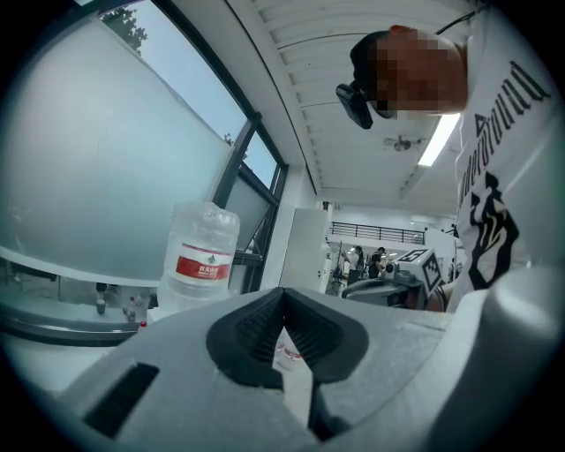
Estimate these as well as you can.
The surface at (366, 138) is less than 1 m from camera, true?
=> No.
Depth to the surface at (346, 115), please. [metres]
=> ~1.25 m.
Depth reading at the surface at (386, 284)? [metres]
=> ~0.20 m.
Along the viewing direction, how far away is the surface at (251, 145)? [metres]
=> ~1.41 m.
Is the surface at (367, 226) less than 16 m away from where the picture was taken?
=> Yes.
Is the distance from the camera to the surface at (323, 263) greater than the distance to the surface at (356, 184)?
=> No.
